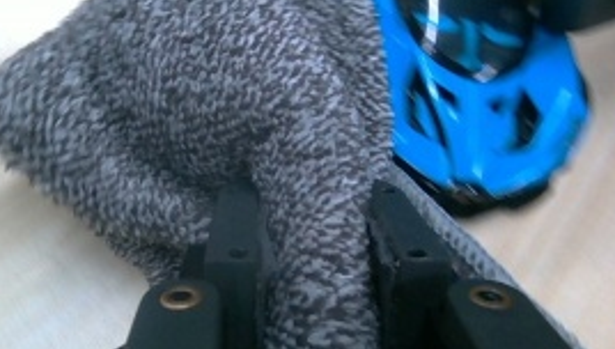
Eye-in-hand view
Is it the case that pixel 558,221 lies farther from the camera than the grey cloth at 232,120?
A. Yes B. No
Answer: A
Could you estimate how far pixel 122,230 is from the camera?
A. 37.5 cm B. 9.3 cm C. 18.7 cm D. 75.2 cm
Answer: B
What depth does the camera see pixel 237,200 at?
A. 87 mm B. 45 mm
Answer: A
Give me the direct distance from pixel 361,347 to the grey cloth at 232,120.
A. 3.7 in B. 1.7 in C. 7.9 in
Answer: B
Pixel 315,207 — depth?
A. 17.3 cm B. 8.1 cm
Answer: B
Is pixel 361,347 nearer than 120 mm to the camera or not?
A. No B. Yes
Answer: B
